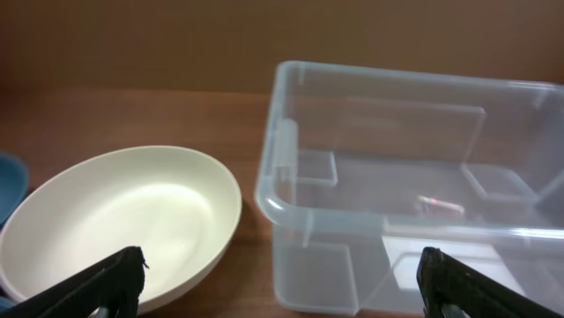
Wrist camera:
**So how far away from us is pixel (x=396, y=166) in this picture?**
approximately 16.9 in

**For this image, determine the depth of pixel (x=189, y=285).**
approximately 8.8 in

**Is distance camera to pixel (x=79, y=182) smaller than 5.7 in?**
no

